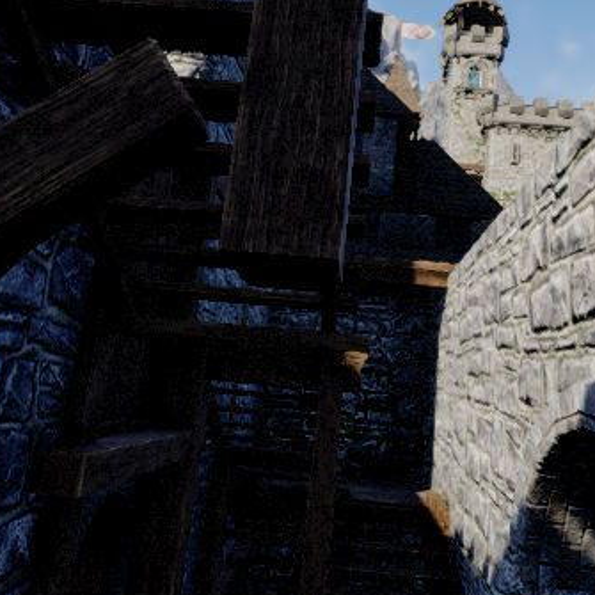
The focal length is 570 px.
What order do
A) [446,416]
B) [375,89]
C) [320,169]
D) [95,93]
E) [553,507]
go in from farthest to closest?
[375,89] → [446,416] → [553,507] → [95,93] → [320,169]

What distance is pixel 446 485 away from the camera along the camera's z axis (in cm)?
879

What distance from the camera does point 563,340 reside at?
4.22 metres

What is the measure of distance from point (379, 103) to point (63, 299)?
1474cm

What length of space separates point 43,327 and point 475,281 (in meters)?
5.73

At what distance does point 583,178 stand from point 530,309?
4.90 ft

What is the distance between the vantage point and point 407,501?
8.66 m

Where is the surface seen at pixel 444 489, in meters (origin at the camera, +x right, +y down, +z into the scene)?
(2.33, 2.94, 8.93)

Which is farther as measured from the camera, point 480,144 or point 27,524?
point 480,144

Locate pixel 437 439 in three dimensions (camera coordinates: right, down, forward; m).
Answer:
(2.49, 2.44, 9.96)

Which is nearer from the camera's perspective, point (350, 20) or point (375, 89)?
point (350, 20)

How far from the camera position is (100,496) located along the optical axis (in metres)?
4.82

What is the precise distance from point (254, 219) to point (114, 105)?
46 cm

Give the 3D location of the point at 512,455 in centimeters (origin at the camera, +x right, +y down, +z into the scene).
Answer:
(207, 149, 541)

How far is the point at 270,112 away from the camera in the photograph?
46.6 inches

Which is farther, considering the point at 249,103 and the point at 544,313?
the point at 544,313

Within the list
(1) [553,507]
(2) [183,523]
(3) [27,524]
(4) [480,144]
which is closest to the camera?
(3) [27,524]

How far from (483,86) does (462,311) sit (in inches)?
2323

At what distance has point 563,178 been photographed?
441cm

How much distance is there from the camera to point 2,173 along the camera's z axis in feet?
4.27

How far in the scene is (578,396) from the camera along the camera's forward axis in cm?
366

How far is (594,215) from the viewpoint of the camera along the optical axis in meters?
3.77

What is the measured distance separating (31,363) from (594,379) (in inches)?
136
